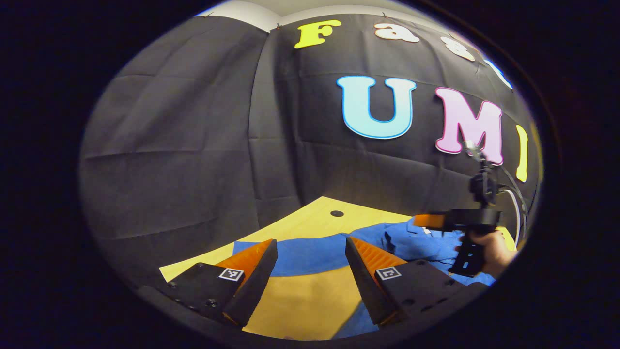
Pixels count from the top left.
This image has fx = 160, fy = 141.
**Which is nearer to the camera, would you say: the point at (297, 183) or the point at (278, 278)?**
the point at (278, 278)

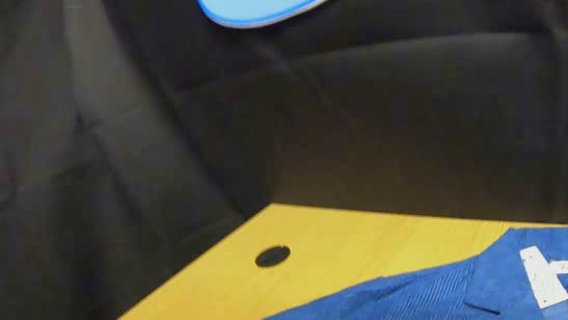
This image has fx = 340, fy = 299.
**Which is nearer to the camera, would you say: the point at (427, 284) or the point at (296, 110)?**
the point at (427, 284)

